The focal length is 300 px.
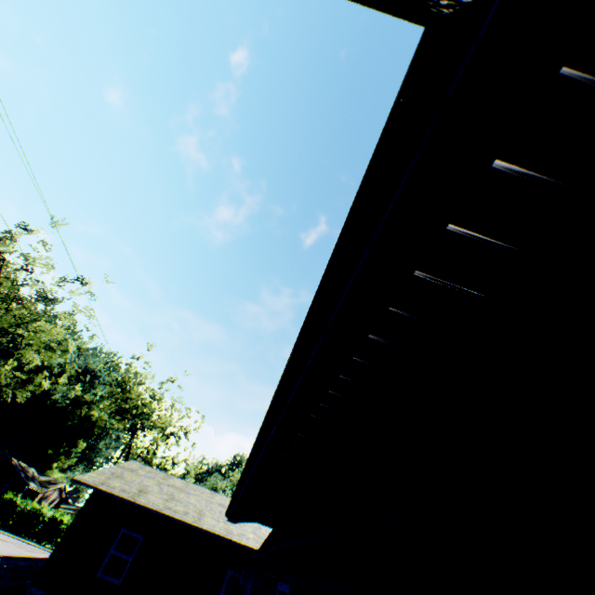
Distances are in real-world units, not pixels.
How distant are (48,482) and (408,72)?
232ft

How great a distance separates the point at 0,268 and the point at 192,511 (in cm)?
3056

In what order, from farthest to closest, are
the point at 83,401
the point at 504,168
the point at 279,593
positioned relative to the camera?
the point at 83,401 → the point at 279,593 → the point at 504,168

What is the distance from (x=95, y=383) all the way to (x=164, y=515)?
74.5m

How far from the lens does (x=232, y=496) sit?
5836 millimetres

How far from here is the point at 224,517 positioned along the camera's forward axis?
15008 millimetres

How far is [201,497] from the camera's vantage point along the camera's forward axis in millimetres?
16703

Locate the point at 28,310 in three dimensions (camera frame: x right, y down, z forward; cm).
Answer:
(-2667, 124, 2948)

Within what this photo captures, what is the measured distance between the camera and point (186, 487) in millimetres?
17547

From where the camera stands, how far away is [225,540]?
503 inches

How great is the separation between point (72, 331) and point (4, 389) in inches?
435

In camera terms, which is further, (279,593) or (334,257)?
(279,593)

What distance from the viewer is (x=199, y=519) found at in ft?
44.4

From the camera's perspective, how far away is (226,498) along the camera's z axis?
60.3 feet

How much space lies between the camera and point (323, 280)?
4.59ft

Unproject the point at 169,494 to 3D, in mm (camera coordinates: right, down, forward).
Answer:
(-6596, 10146, 15352)

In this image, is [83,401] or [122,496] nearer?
[122,496]

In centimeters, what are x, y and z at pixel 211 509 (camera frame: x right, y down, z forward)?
(-448, 1103, 1551)

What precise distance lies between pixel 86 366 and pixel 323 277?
299ft

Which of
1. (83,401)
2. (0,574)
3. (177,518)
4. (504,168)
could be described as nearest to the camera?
(504,168)

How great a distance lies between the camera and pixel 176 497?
49.8 feet

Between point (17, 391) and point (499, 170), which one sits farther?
point (17, 391)

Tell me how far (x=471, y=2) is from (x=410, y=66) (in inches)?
6.4
